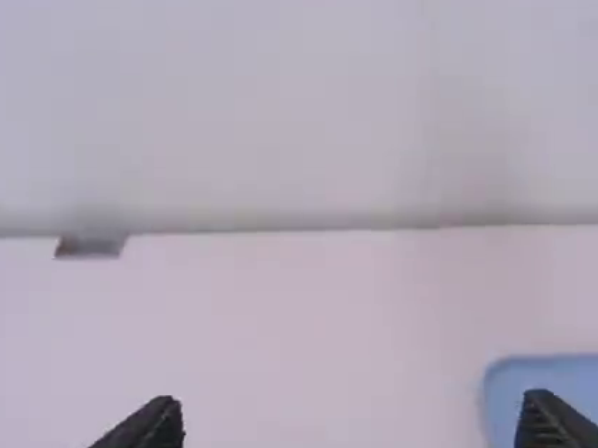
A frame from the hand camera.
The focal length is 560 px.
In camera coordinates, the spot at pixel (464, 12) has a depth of 42.8 centimetres.
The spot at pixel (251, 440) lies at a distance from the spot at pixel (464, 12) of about 36.4 centimetres.
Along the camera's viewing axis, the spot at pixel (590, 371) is 42.3 centimetres out.
